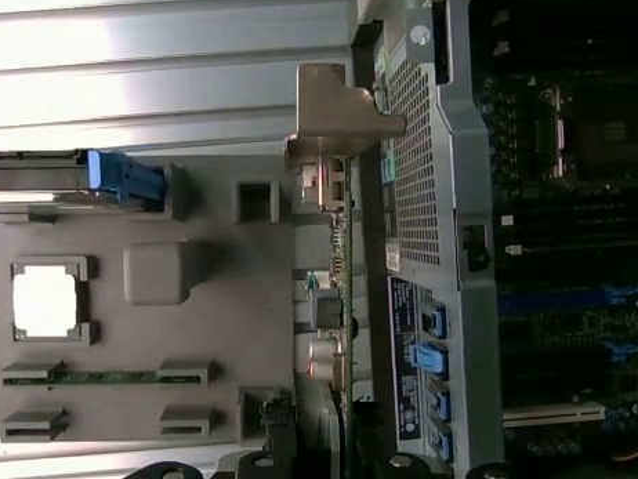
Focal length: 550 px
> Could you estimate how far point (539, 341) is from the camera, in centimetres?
39.4
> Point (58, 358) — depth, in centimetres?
38.1
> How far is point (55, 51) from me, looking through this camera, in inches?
15.3
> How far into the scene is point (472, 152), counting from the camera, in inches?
9.3
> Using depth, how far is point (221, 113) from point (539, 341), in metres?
0.282
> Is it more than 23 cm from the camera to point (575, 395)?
Yes.
